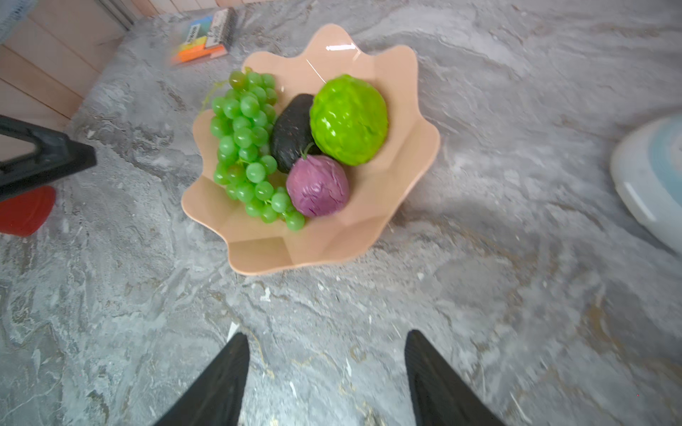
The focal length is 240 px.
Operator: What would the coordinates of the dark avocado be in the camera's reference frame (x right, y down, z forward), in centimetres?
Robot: (-3.6, -7.0, 24.6)
